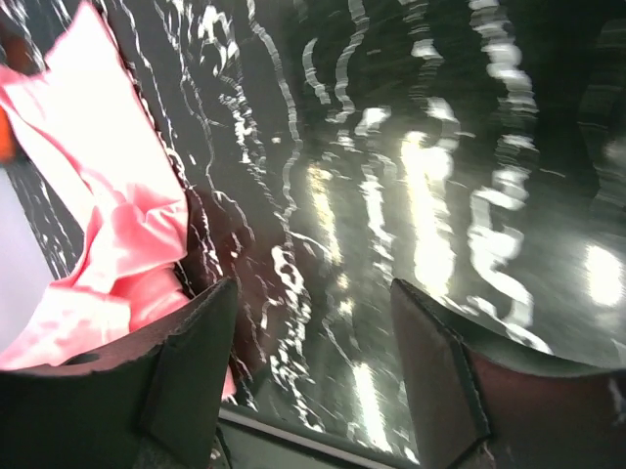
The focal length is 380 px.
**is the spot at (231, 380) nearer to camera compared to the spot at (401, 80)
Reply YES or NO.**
NO

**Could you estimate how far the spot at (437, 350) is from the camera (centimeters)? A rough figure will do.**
9 cm

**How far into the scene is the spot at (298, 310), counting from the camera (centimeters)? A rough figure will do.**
34 cm

